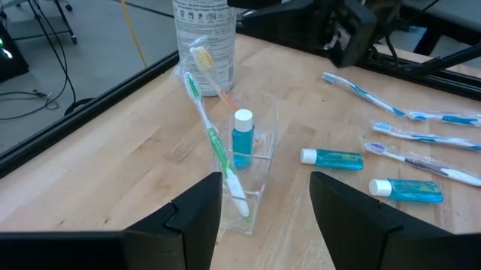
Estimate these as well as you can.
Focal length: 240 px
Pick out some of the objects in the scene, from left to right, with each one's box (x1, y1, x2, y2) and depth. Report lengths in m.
white canister: [173, 0, 236, 97], 0.377 m
green white toothbrush: [183, 72, 251, 222], 0.276 m
clear acrylic holder: [219, 94, 279, 234], 0.351 m
small blue bottle: [232, 109, 254, 169], 0.309 m
small blue bottle: [301, 148, 363, 170], 0.363 m
purple white toothbrush: [365, 142, 481, 186], 0.372 m
small blue bottle: [369, 179, 443, 202], 0.332 m
blue white toothbrush: [372, 122, 481, 151], 0.432 m
blue white toothbrush: [407, 111, 481, 128], 0.465 m

